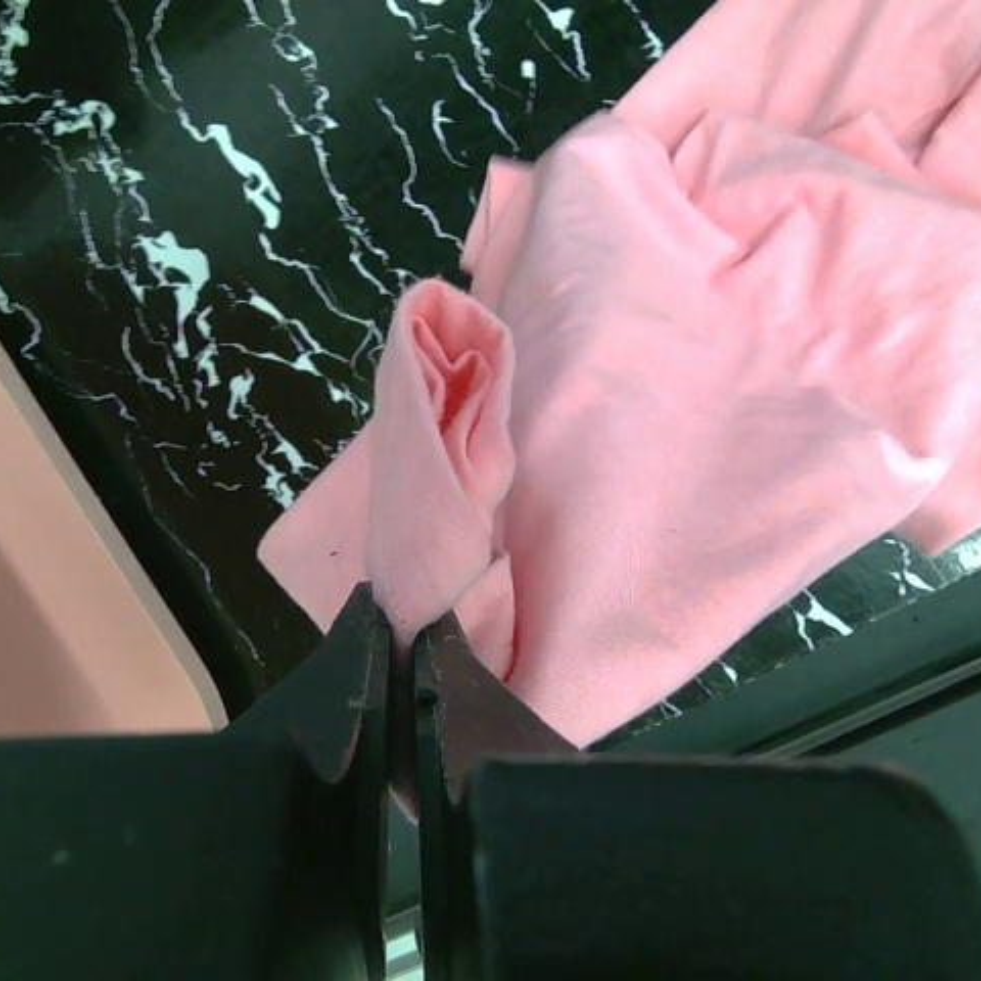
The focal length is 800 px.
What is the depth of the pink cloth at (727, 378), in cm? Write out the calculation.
Real size ≈ 16.1 cm
Endpoints: (566, 137), (846, 557)
Apparent size = √((846 − 566)² + (557 − 137)²) = 505 px
Depth = focal length × real size ÷ apparent size = 800 × 16.1 ÷ 505 = 25.5 cm
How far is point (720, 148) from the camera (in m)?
0.274
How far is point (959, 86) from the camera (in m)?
0.262
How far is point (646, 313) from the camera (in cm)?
24.8
